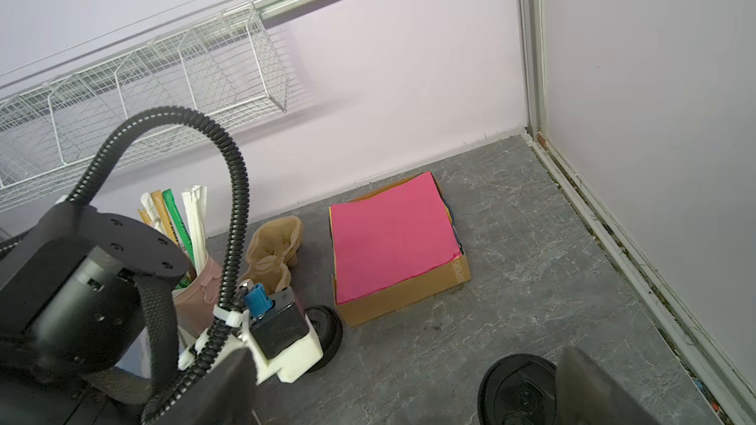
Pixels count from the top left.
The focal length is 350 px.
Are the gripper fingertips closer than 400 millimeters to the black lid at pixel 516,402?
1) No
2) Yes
2

